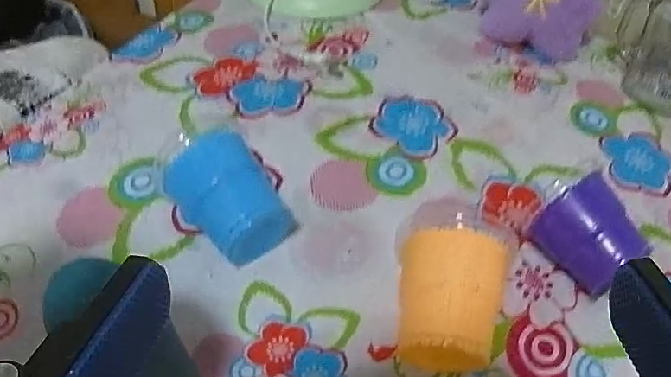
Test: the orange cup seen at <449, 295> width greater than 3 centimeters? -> yep
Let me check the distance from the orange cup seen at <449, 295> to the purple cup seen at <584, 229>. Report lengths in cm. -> 11.2
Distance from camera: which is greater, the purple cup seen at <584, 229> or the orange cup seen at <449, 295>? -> purple cup
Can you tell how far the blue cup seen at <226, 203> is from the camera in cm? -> 31.8
